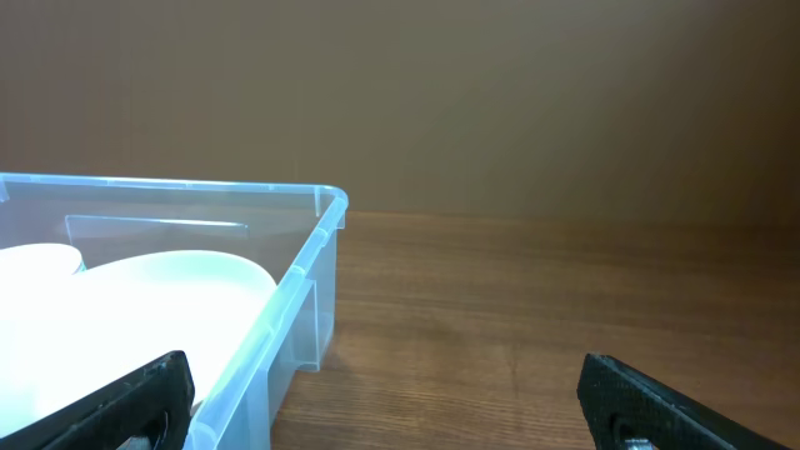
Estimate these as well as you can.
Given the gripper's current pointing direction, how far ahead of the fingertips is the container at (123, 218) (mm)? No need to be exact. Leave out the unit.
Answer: 279
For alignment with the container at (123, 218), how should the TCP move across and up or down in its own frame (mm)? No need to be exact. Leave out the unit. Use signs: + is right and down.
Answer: [-264, 84]
